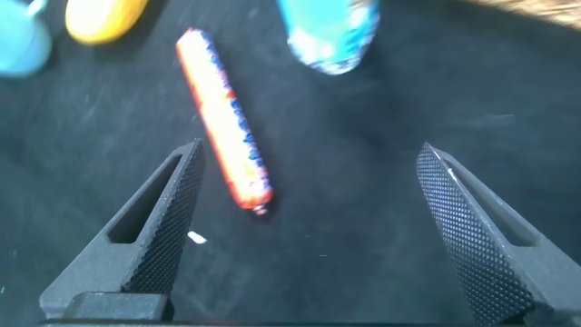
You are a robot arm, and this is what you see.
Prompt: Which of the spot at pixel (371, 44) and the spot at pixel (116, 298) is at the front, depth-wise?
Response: the spot at pixel (116, 298)

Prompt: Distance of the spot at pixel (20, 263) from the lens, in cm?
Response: 27.5 cm

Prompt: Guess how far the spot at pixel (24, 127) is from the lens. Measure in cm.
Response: 30.3 cm

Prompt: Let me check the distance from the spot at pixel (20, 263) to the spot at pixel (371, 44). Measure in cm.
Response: 37.6 cm

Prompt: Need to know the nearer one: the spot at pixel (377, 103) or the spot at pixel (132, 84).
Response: the spot at pixel (377, 103)

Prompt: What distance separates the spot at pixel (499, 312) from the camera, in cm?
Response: 7.6 cm

